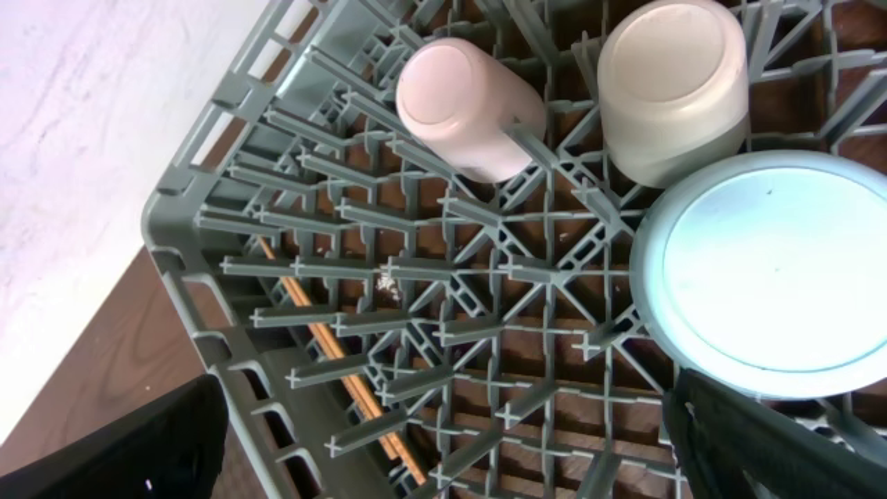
When the gripper slides sideways to push the white cup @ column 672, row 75, which side of the gripper trails, left or right, from the camera's view?
(A) right
(B) left
(B) left
Suppose the white cup gets bumped rightward in the photo. Does that move it toward the centre?
(A) yes
(B) no
(B) no
